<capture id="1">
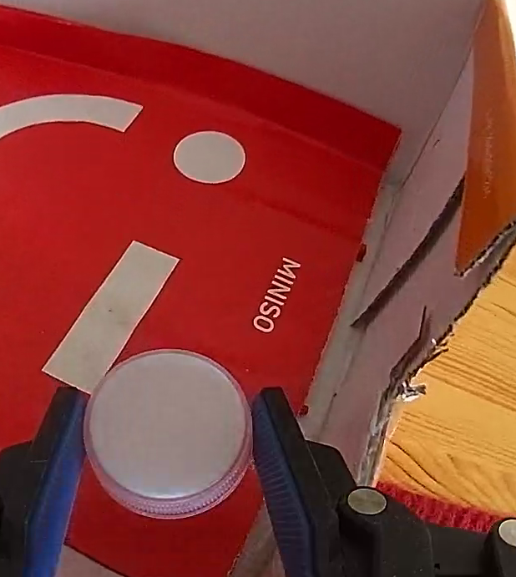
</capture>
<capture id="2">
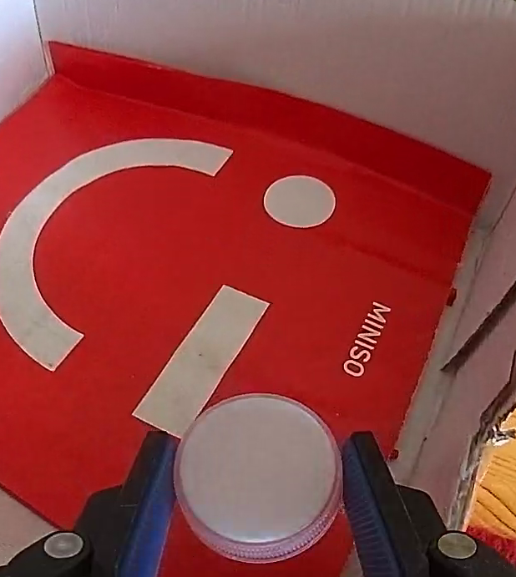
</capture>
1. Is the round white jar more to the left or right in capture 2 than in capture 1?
Right
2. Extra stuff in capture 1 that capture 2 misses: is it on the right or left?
Right
